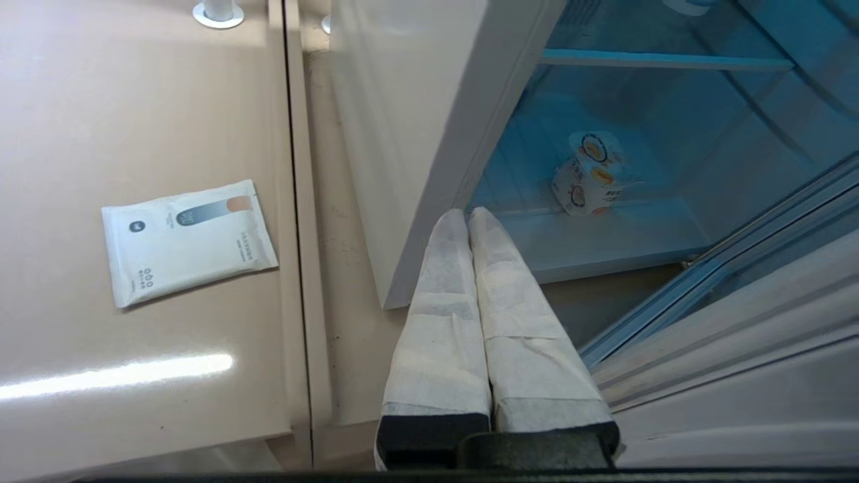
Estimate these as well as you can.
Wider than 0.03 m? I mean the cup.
Yes

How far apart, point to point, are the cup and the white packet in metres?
0.362

